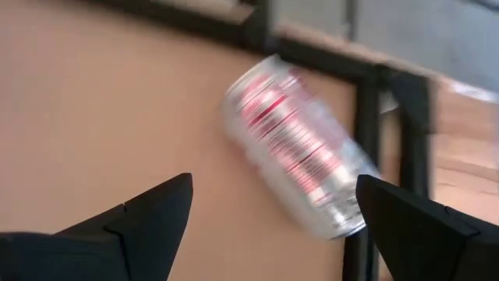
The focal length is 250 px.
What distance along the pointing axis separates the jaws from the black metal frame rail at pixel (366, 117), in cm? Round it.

13 cm

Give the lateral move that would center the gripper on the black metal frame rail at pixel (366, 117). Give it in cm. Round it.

9 cm to the right

